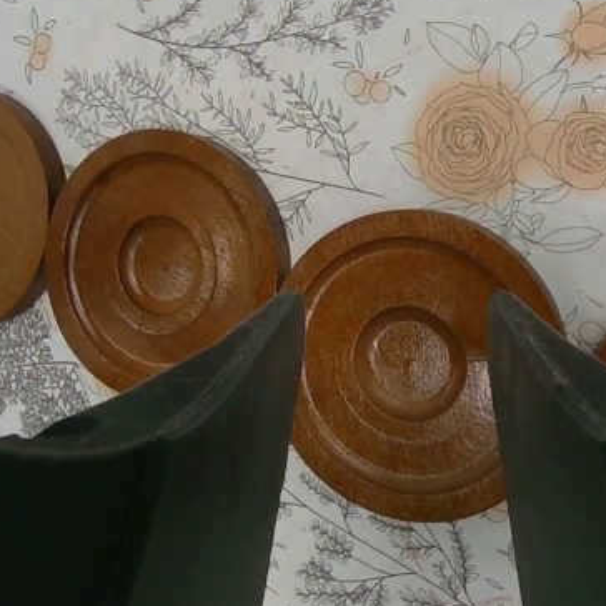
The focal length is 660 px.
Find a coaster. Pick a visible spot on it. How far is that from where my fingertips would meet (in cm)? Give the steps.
Where the fingertips would meet: pixel (394, 306), depth ≈ 14.9 cm
Coaster: pixel (393, 430), depth ≈ 23.3 cm
Forward = object depth - fingertip depth = 23.3 - 14.9 = 8.4 cm
Right of the fingertips ≈ -0.1 cm
Down from the fingertips ≈ 5.5 cm
Straight-line distance = sqrt(forward^2 + right^2 + down^2) = sqrt(8.4^2 + (-0.1)^2 + 5.5^2) = 10.0 cm
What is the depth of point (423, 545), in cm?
24.1
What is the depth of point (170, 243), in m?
0.26
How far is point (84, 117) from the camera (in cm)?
28.1
